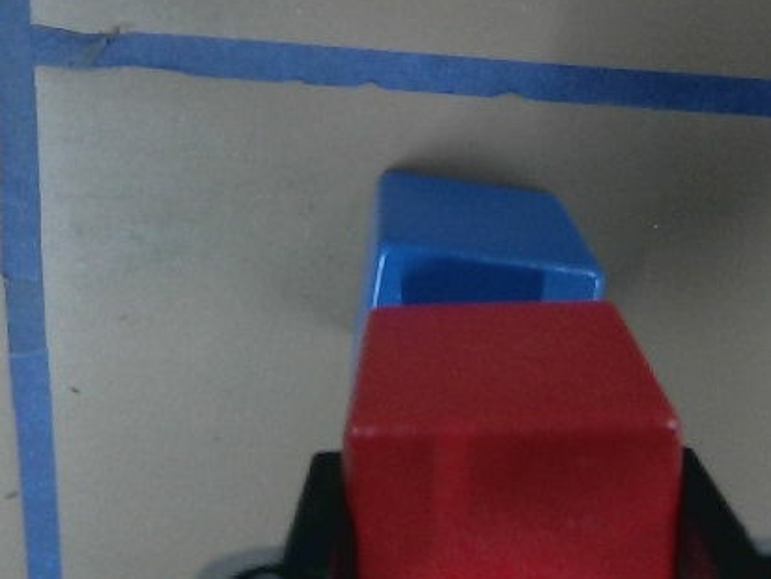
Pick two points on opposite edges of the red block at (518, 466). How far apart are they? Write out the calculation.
Real span ≈ 4.8 cm
Edges: (346, 466), (680, 466)
Apparent span = 680 - 346 = 334 px
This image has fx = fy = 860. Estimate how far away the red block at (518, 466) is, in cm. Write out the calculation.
Distance from the camera = focal length · real span / apparent span = 860 · 4.8 / 334 = 12.4 cm
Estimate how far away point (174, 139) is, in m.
0.219
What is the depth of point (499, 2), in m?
0.213
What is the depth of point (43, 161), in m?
0.219
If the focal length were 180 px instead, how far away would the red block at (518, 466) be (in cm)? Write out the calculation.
Distance from the camera = focal length · real span / apparent span = 180 · 4.8 / 334 = 2.6 cm
